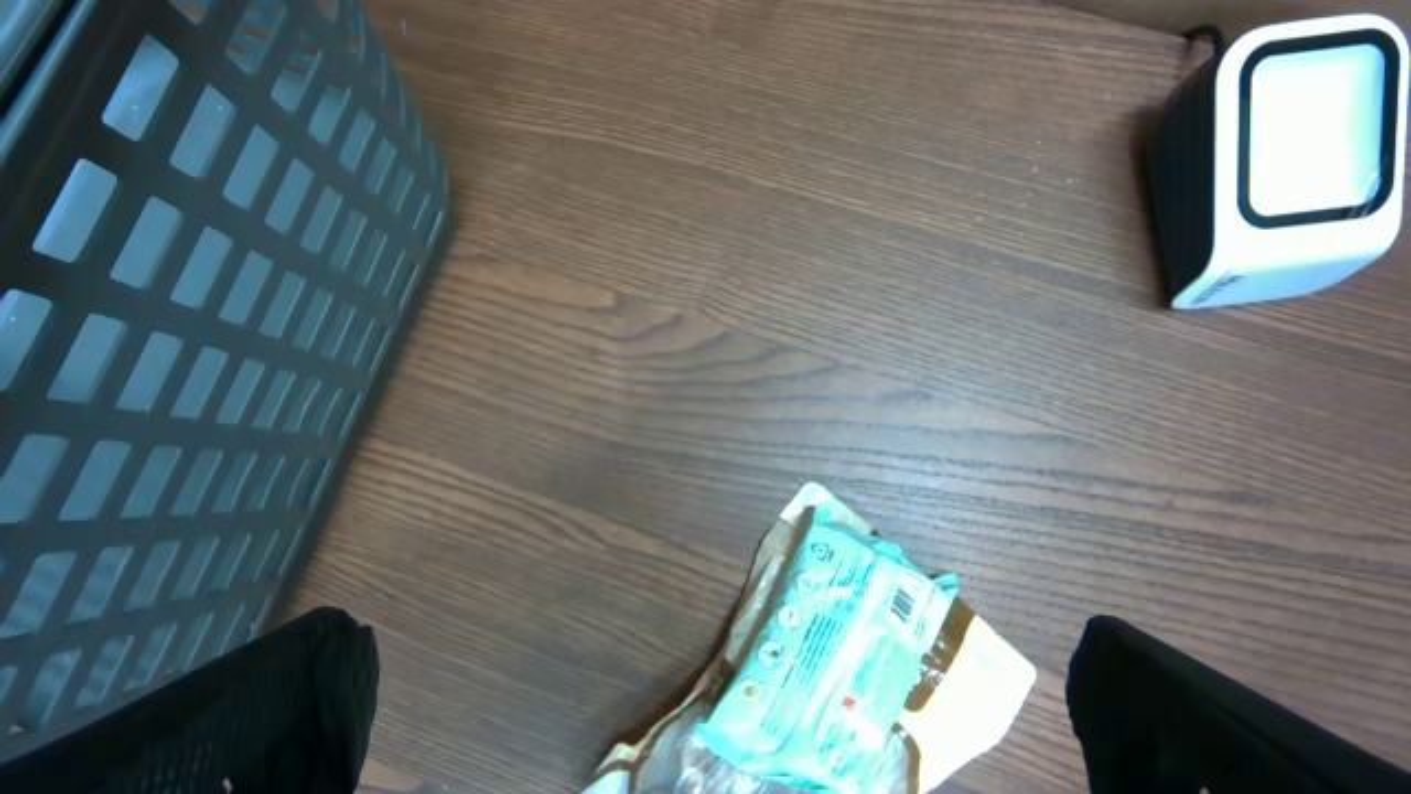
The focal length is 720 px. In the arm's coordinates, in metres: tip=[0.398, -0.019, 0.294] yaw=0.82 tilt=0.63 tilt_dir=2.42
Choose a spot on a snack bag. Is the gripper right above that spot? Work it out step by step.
Snack bag: pixel (865, 684)
Going straight down, the gripper lands at: (715, 557)
Gap right in the image ≈ 0.071 m
Gap up in the image ≈ -0.056 m
Image right, in the arm's axes = (cos(yaw), sin(yaw)) = (cos(0.82), sin(0.82)) = (0.682, 0.731)
Image up, in the arm's axes = (-sin(yaw), cos(yaw)) = (-0.731, 0.682)
Move = gap right × image right + gap up × image up = 0.071 × (0.682, 0.731) + (-0.056) × (-0.731, 0.682) = (0.089, 0.014) m
Target = tip + move = (0.398, -0.019) + (0.089, 0.014) = (0.487, -0.005) m
Distance to move = √(0.089² + 0.014²) = 0.090 m
Lined up (within 0.02 m)? 0.090 ≥ 0.02, so no
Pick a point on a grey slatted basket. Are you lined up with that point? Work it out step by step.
Grey slatted basket: pixel (228, 190)
Going straight down, the gripper lands at: (715, 557)
Gap right in the image ≈ -0.156 m
Gap up in the image ≈ 0.121 m
Image right, in the arm's axes = (cos(yaw), sin(yaw)) = (cos(0.82), sin(0.82)) = (0.682, 0.731)
Image up, in the arm's axes = (-sin(yaw), cos(yaw)) = (-0.731, 0.682)
Move = gap right × image right + gap up × image up = -0.156 × (0.682, 0.731) + 0.121 × (-0.731, 0.682) = (-0.195, -0.032) m
Target = tip + move = (0.398, -0.019) + (-0.195, -0.032) = (0.203, -0.051) m
Distance to move = √((-0.195)² + (-0.032)²) = 0.198 m
Lined up (within 0.02 m)? 0.198 ≥ 0.02, so no
